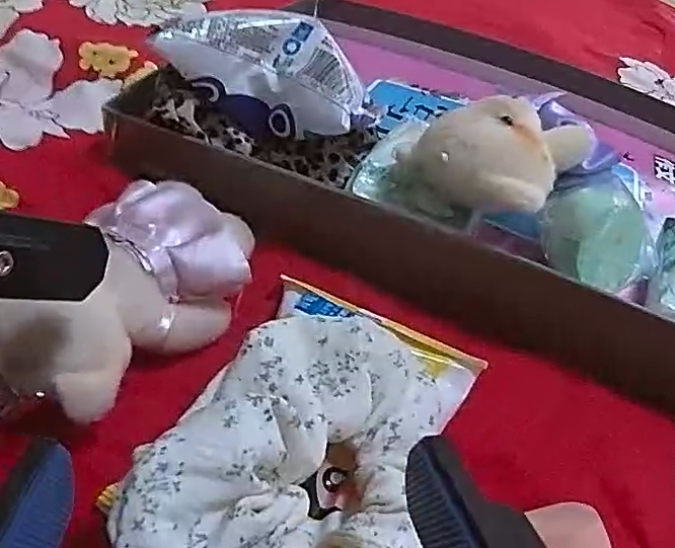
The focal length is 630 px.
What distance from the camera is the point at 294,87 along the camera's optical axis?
0.25 m

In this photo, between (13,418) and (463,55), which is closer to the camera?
(13,418)

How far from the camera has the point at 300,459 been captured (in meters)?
0.14

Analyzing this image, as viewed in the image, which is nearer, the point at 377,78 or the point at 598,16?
the point at 377,78

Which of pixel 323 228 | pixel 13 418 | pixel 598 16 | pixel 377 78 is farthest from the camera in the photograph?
pixel 598 16

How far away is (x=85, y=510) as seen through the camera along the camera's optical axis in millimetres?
158

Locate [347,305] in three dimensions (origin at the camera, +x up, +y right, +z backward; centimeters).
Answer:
(-1.1, 0.3, -22.2)

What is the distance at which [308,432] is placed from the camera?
0.470 ft

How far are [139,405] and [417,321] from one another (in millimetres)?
103

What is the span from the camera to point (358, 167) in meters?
0.25

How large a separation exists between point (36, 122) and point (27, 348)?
0.15 meters

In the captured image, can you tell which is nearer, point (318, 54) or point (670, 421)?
point (670, 421)

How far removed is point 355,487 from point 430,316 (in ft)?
0.27

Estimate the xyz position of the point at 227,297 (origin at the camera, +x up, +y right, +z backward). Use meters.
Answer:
(-0.008, -0.039, -0.219)

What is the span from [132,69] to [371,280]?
20.5 cm

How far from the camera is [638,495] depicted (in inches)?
7.27

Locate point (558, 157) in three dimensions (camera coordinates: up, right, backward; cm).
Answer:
(4.5, 8.7, -23.0)

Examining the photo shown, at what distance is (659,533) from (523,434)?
6.1cm

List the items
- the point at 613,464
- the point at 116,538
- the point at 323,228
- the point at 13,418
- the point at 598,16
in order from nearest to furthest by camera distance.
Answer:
the point at 116,538, the point at 13,418, the point at 613,464, the point at 323,228, the point at 598,16

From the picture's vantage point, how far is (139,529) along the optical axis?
0.358ft

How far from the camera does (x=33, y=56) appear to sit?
34.0 cm

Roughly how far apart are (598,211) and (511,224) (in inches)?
1.39

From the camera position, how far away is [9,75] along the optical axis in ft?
1.11
